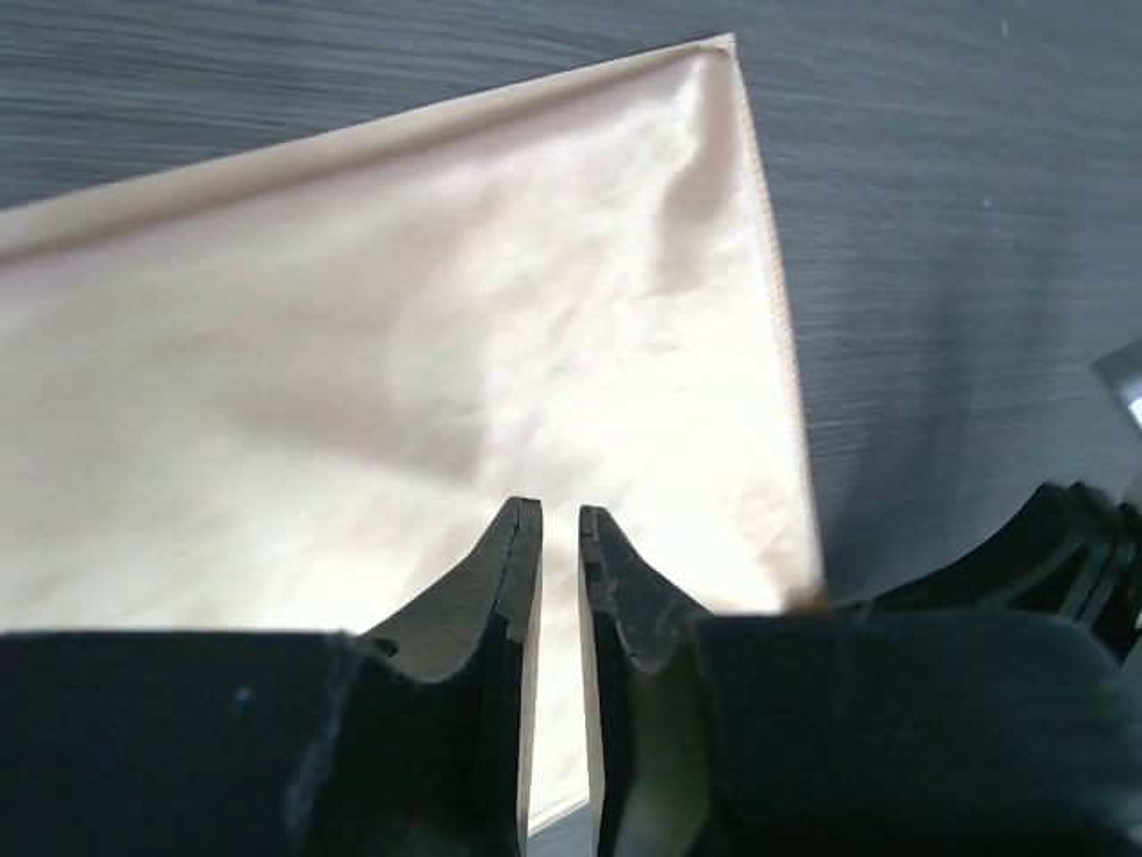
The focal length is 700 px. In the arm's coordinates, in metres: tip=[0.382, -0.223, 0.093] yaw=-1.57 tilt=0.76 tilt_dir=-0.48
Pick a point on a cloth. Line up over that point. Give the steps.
Cloth: at (291, 361)
Spot straight below the gripper: (459, 441)
Error right in the picture: about -0.046 m
Error up in the picture: about 0.027 m
Picture right, in the arm's axes = (cos(yaw), sin(yaw)) = (cos(-1.57), sin(-1.57)) = (0.001, -1.000)
Picture up, in the arm's axes = (-sin(yaw), cos(yaw)) = (1.000, 0.001)
Move = error right * picture right + error up * picture up = -0.046 * (0.001, -1.000) + 0.027 * (1.000, 0.001) = (0.027, 0.046) m
New position = tip + move = (0.382, -0.223) + (0.027, 0.046) = (0.409, -0.177) m
Length of the move = sqrt(0.027^2 + 0.046^2) = 0.053 m
Lined up already (within 0.02 m)? 0.053 >= 0.02, so no
